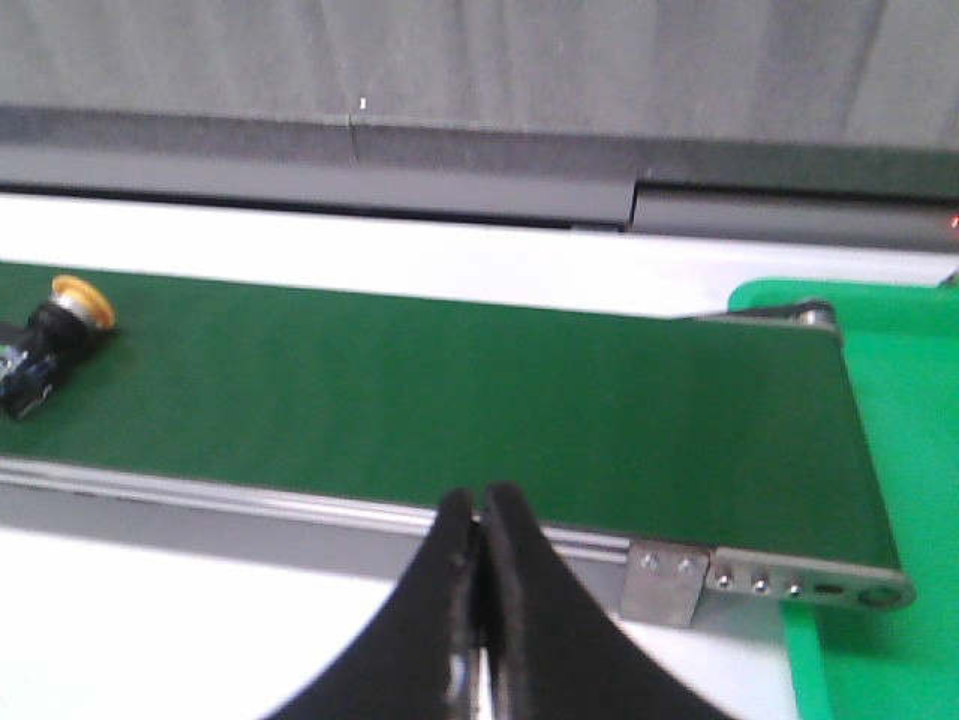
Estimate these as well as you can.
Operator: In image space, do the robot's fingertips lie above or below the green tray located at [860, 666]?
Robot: above
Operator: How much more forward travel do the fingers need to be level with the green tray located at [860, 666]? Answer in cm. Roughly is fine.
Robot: 17
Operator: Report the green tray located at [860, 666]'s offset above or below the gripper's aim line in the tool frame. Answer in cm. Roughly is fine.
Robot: down: 19
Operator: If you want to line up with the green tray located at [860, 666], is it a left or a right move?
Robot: right
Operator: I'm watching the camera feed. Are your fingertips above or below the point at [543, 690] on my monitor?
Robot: above
